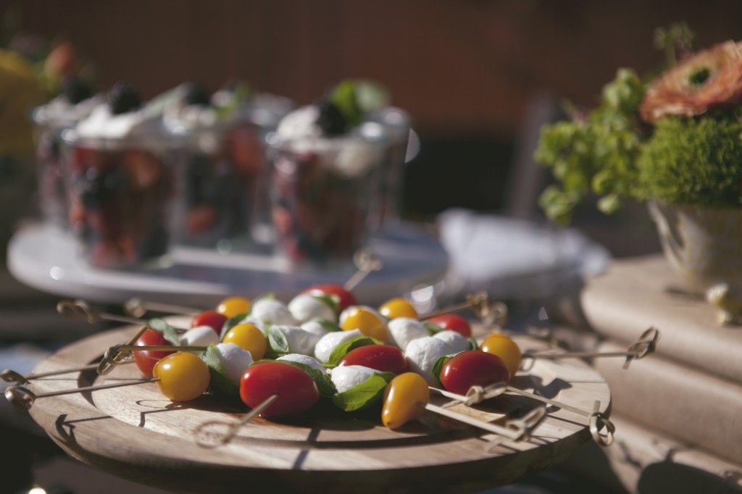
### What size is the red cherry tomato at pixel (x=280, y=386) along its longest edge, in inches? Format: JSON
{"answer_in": 1.1}

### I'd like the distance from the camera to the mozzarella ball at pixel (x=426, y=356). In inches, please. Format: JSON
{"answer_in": 18.4}

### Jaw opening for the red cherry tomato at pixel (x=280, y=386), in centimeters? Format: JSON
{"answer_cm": 1.9}

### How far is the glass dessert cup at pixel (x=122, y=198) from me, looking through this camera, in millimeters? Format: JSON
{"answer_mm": 684}

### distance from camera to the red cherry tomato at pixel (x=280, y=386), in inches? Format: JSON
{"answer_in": 16.9}

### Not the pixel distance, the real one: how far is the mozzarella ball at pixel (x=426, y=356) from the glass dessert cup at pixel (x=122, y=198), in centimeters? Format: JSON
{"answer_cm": 27.6}

